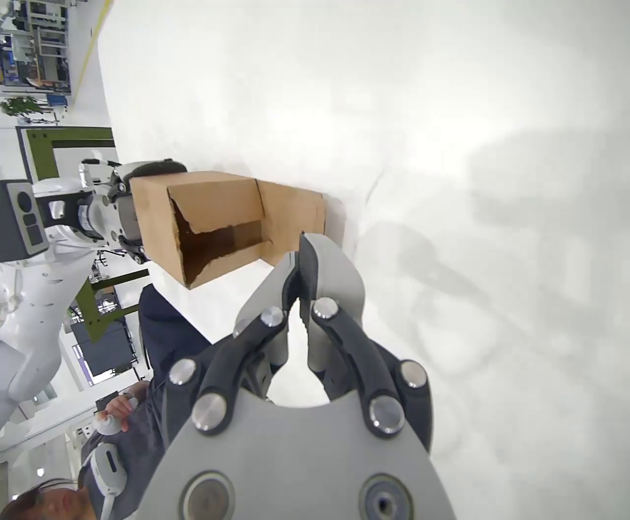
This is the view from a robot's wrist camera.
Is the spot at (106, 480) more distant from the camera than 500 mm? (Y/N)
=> Y
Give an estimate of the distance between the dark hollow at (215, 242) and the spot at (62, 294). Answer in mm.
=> 318
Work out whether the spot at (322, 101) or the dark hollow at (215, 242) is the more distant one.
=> dark hollow at (215, 242)
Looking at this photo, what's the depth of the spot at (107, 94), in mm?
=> 477
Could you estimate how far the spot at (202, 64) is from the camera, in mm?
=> 234
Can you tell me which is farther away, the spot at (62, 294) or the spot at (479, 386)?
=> spot at (62, 294)
